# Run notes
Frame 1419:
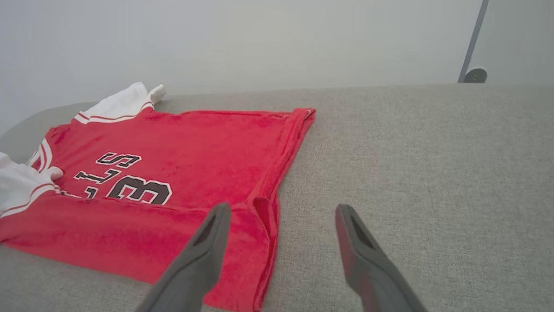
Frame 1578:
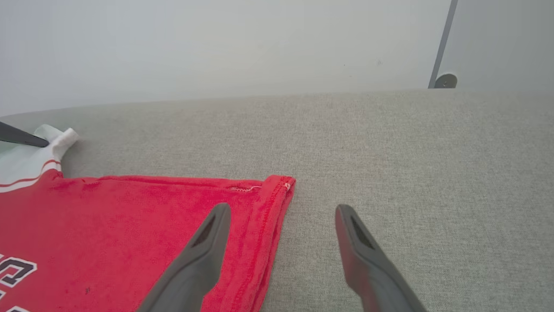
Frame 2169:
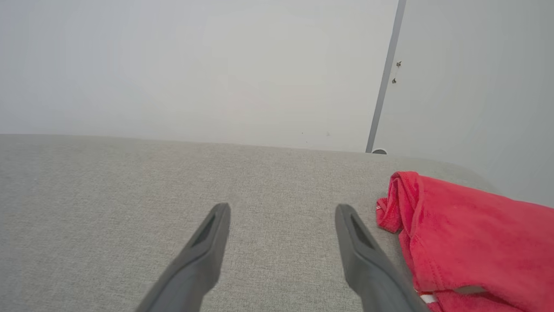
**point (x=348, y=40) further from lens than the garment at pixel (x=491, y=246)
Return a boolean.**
true

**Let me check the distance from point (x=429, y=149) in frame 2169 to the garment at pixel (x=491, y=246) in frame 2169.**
21.2 in

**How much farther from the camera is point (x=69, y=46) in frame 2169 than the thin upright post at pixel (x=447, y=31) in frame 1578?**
4.1 in

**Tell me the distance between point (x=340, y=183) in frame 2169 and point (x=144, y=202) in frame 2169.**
10.0 in

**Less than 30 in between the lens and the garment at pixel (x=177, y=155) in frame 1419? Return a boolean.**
true

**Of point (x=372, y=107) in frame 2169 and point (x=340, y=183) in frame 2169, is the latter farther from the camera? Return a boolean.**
false

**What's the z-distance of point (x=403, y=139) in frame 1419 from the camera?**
11.9 in

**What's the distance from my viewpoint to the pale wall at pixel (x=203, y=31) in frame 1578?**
20.7 in

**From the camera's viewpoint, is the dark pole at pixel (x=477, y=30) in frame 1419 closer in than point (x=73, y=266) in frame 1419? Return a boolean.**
false

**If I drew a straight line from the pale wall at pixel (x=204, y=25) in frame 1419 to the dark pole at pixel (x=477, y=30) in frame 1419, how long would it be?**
22.0 in

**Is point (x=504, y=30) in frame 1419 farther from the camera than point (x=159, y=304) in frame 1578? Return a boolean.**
true

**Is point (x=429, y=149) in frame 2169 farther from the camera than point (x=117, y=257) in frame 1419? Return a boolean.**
true

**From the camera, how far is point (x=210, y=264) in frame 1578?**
3.3 in

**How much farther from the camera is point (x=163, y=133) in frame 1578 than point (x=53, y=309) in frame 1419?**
3.8 in

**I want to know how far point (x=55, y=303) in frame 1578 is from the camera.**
7.6 in

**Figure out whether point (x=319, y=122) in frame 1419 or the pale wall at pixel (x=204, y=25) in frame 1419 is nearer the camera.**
point (x=319, y=122) in frame 1419

